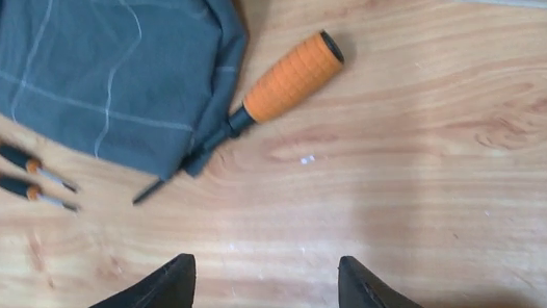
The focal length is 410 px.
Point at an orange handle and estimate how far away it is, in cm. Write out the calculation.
Pixel: (314, 60)
Edge pixels: (248, 111), (336, 46)
Span in pixels = √((336 - 248)² + (111 - 46)²) = 109 px
True span ≈ 6.3 cm
Depth = focal length × true span / span in pixels = 410 × 6.3 / 109 = 23.7 cm
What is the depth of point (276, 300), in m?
0.272
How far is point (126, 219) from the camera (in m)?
0.316
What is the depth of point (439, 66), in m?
0.225
